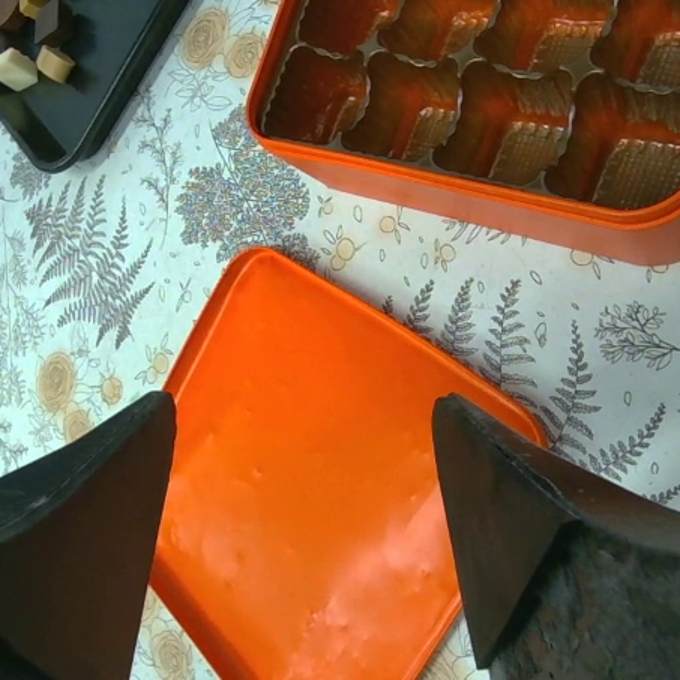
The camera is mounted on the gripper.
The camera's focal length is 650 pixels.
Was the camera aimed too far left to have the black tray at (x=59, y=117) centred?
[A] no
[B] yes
A
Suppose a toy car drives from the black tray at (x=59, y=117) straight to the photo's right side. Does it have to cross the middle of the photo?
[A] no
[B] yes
B
